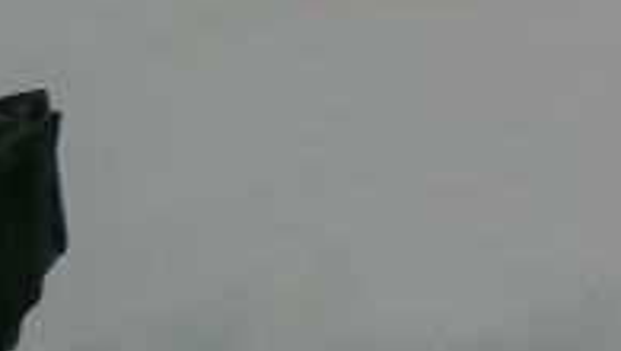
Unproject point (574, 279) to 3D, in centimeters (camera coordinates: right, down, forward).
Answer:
(7.8, 3.0, 20.5)

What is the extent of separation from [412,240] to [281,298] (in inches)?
1.73

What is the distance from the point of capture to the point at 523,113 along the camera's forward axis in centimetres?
25.4

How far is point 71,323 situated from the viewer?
0.200 m

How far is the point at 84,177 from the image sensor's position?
237mm

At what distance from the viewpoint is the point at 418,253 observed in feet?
0.698

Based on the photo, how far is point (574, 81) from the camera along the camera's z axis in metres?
0.266

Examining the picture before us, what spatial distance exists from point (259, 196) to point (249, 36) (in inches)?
3.48

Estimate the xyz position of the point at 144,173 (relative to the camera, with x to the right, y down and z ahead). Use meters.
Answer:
(-0.056, -0.001, 0.238)

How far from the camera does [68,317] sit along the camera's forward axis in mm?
201

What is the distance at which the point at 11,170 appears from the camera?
78mm

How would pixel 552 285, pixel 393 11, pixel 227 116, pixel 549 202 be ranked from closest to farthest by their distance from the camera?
pixel 552 285 → pixel 549 202 → pixel 227 116 → pixel 393 11

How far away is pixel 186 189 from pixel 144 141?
29 mm

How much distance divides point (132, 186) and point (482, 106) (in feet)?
0.423

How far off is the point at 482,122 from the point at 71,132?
149mm

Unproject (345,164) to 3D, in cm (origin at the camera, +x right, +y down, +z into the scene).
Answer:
(1.2, -0.4, 23.9)

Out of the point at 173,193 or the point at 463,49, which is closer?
the point at 173,193

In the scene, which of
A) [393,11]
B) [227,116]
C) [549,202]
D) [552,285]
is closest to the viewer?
[552,285]

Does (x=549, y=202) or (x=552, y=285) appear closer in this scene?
(x=552, y=285)

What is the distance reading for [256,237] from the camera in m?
0.218

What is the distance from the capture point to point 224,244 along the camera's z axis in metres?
0.217

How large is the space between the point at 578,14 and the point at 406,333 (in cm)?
17.8
